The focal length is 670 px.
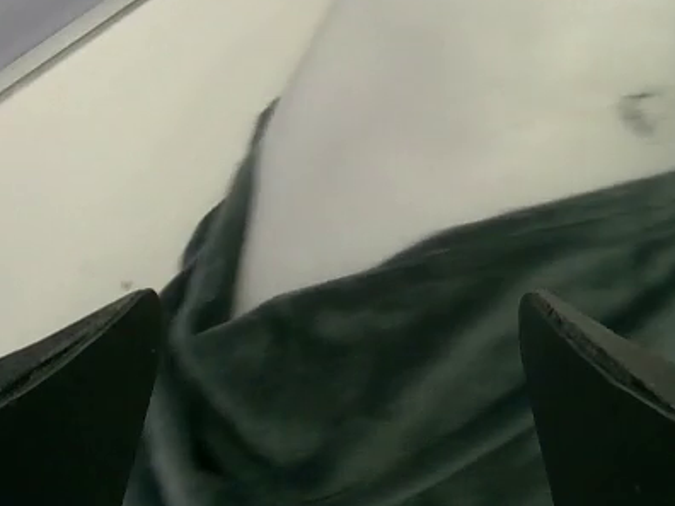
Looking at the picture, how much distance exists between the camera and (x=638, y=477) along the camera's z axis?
3.38 inches

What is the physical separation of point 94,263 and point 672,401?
52.3 cm

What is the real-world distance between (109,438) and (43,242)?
481mm

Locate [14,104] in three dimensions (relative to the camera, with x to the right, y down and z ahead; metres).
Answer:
(-0.280, -0.130, 0.599)

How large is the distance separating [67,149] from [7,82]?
0.090 m

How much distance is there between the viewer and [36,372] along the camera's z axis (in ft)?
0.329

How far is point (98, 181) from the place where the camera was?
0.572m

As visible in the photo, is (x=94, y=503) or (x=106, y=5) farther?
(x=106, y=5)

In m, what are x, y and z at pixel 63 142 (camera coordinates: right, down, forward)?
(-0.231, -0.095, 0.585)

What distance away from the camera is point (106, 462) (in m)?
0.123

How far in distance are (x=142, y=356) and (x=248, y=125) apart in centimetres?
45.2

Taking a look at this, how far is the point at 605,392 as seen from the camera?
0.315 feet

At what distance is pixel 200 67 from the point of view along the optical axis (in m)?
0.592

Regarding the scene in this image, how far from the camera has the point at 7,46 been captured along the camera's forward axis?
2.031ft

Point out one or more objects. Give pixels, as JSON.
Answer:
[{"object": "pillow", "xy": [539, 34]}, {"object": "grey pillowcase", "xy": [403, 426]}]

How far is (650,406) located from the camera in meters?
0.084

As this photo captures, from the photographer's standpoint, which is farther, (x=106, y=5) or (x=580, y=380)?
(x=106, y=5)
